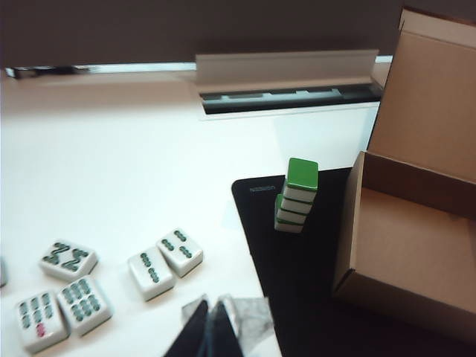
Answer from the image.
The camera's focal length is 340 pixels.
The box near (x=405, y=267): how far in front of the fingers, along the direction the hand points, in meters? Reply in plain English.
Answer:
0.24 m in the pointing direction.
For alignment with the box, is a left correction of the hand required?
Answer:
No
